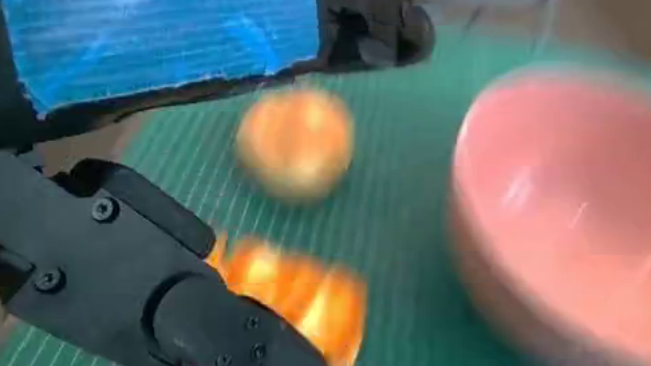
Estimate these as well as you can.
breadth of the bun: 7.9 cm
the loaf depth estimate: 26.2 cm
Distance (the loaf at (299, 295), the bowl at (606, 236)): 21.8 cm
